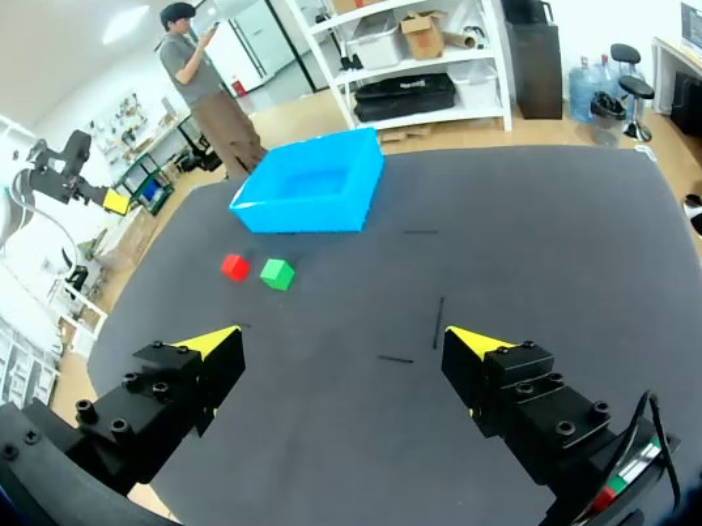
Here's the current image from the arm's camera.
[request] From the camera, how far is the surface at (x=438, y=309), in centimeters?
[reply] 27.6 centimeters.
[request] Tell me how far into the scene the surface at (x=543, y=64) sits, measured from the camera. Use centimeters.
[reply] 103.8 centimeters.
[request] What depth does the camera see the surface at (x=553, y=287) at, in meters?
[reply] 0.230 meters.
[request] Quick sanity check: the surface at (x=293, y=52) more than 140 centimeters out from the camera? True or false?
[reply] True.
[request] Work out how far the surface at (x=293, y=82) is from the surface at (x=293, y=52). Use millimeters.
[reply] 466 millimeters.
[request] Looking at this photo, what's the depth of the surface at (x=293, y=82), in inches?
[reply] 123.5 inches.
